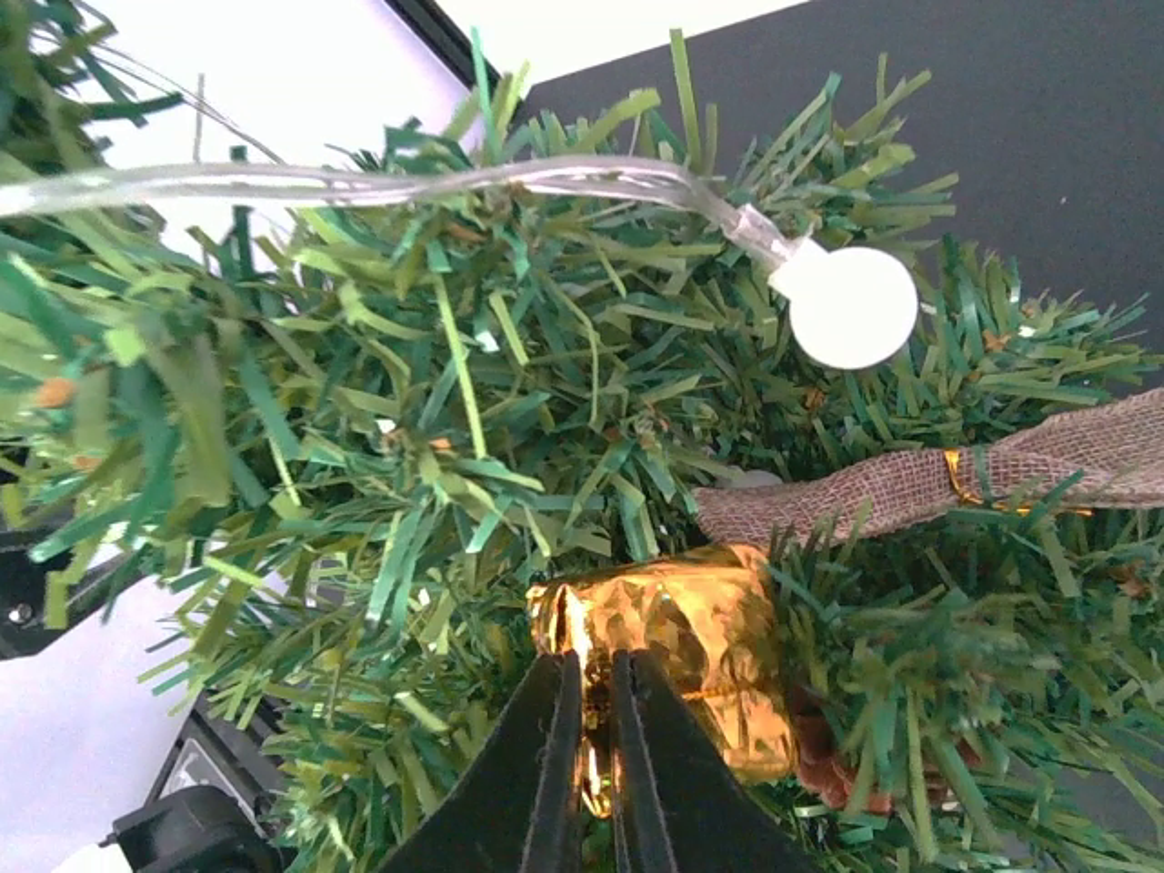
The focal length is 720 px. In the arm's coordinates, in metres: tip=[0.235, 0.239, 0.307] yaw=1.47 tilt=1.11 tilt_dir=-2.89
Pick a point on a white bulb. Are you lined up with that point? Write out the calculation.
White bulb: pixel (850, 295)
Where the gripper would land if it went straight down: (595, 686)
Error right in the image: about 0.045 m
Error up in the image: about 0.041 m
Image right, in the arm's axes = (cos(yaw), sin(yaw)) = (cos(1.47), sin(1.47)) = (0.101, 0.995)
Image up, in the arm's axes = (-sin(yaw), cos(yaw)) = (-0.995, 0.101)
Move = error right * image right + error up * image up = 0.045 * (0.101, 0.995) + 0.041 * (-0.995, 0.101) = (-0.036, 0.049) m
Target = tip + move = (0.235, 0.239) + (-0.036, 0.049) = (0.199, 0.288) m
Distance to move = sqrt((-0.036)^2 + 0.049^2) = 0.061 m
Lined up (within 0.02 m)? 0.061 >= 0.02, so no
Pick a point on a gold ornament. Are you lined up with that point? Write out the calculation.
Gold ornament: pixel (697, 608)
Where the gripper would land if it went straight down: (595, 686)
Error right in the image: about 0.011 m
Error up in the image: about 0.012 m
Image right, in the arm's axes = (cos(yaw), sin(yaw)) = (cos(1.47), sin(1.47)) = (0.101, 0.995)
Image up, in the arm's axes = (-sin(yaw), cos(yaw)) = (-0.995, 0.101)
Move = error right * image right + error up * image up = 0.011 * (0.101, 0.995) + 0.012 * (-0.995, 0.101) = (-0.011, 0.012) m
Target = tip + move = (0.235, 0.239) + (-0.011, 0.012) = (0.224, 0.251) m
Distance to move = sqrt((-0.011)^2 + 0.012^2) = 0.016 m
Lined up (within 0.02 m)? 0.016 < 0.02, so yes
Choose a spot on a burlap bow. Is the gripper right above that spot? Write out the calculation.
Burlap bow: pixel (1110, 446)
Where the gripper would land if it went straight down: (595, 686)
Error right in the image: about 0.071 m
Error up in the image: about 0.047 m
Image right, in the arm's axes = (cos(yaw), sin(yaw)) = (cos(1.47), sin(1.47)) = (0.101, 0.995)
Image up, in the arm's axes = (-sin(yaw), cos(yaw)) = (-0.995, 0.101)
Move = error right * image right + error up * image up = 0.071 * (0.101, 0.995) + 0.047 * (-0.995, 0.101) = (-0.040, 0.075) m
Target = tip + move = (0.235, 0.239) + (-0.040, 0.075) = (0.195, 0.314) m
Distance to move = sqrt((-0.040)^2 + 0.075^2) = 0.085 m
Lined up (within 0.02 m)? 0.085 >= 0.02, so no
